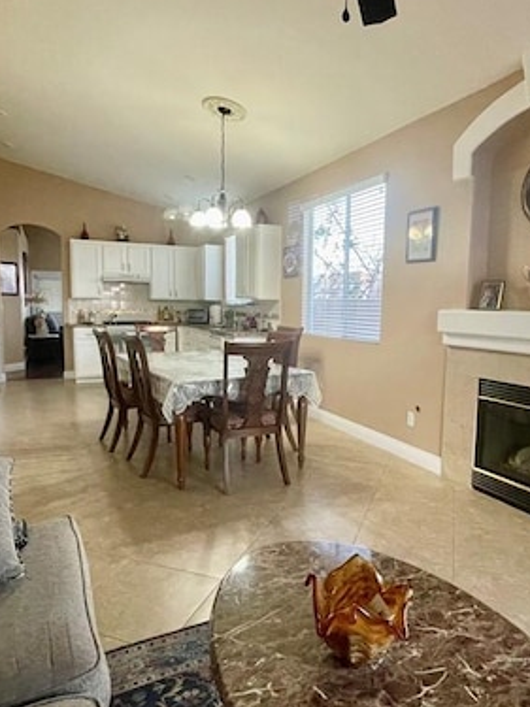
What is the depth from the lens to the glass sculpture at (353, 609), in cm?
111.1
